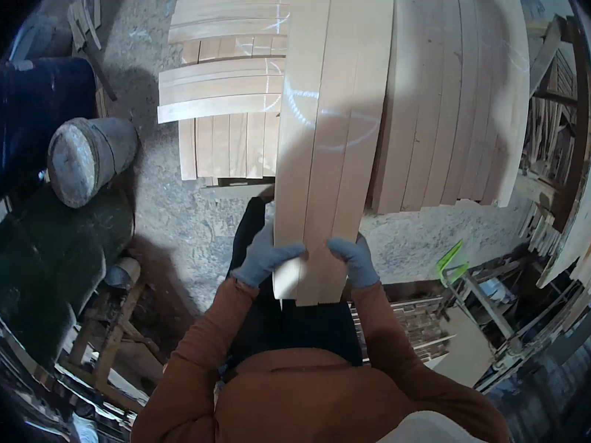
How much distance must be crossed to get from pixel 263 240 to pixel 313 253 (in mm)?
86

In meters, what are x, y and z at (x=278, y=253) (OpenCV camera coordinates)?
(-0.026, 0.050, 0.349)

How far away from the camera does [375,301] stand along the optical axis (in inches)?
13.56

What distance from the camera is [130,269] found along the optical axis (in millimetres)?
1074

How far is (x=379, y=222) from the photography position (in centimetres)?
115.1

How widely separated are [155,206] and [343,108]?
42.36 inches

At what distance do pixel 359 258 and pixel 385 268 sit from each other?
1.113m

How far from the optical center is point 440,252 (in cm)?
133.0

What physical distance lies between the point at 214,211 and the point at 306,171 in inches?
32.81

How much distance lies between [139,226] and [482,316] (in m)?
3.336

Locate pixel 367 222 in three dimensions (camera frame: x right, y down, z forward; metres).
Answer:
(0.374, 0.004, 1.149)

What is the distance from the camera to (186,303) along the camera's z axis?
1402 millimetres

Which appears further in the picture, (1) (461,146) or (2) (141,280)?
(2) (141,280)

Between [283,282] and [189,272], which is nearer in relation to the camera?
[283,282]

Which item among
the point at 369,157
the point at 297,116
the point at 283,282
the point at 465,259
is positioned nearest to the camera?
the point at 297,116

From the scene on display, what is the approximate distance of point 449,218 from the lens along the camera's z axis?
1200 mm

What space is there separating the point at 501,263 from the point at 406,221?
1.571m

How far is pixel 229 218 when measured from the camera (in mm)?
1060

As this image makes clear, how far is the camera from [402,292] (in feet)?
4.710

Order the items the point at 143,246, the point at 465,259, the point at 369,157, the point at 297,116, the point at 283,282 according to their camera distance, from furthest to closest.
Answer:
1. the point at 465,259
2. the point at 143,246
3. the point at 283,282
4. the point at 369,157
5. the point at 297,116

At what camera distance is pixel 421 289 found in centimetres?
147.8

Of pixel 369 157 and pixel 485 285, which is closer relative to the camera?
pixel 369 157

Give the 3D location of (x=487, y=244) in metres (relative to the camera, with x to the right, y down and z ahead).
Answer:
(1.588, 0.196, 1.378)
